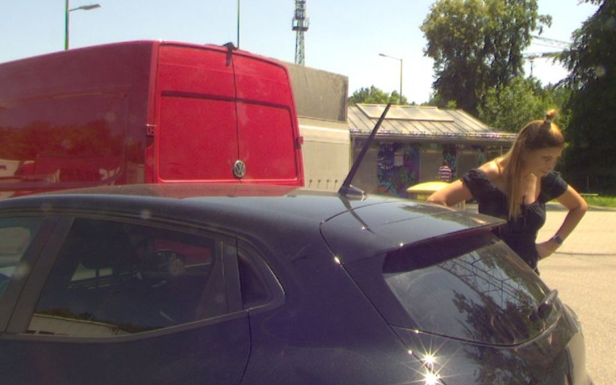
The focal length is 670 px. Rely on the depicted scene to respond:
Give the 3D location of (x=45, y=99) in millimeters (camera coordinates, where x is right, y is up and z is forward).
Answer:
(-2232, 769, 5825)

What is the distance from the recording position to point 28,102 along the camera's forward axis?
606cm

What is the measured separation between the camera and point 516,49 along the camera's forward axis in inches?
2567

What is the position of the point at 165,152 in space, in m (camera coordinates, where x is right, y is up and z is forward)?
(-1.06, 0.28, 5.05)

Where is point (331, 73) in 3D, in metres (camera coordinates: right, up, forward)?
(0.33, 1.59, 9.22)

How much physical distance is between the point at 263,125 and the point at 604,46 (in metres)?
47.6

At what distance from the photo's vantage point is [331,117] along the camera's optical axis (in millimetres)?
9233

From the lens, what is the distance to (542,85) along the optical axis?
65049 mm

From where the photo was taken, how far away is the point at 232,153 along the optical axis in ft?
18.1

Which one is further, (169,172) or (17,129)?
(17,129)

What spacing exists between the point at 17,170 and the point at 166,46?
1918 millimetres

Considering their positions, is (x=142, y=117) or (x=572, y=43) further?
(x=572, y=43)

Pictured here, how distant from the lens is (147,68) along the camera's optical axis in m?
5.01

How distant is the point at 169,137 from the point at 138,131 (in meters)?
0.23

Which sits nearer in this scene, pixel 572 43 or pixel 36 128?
pixel 36 128

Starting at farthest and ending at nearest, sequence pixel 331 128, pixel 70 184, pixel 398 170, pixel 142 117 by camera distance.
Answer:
pixel 398 170 > pixel 331 128 > pixel 70 184 > pixel 142 117

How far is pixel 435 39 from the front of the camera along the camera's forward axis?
62956mm

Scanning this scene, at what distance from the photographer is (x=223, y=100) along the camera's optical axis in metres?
5.45

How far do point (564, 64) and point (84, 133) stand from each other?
5186cm

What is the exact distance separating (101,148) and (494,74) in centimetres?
6067

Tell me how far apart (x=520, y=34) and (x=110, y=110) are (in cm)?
6210

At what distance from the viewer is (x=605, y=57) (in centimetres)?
4798

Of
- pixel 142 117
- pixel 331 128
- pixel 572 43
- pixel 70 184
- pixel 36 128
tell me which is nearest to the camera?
pixel 142 117
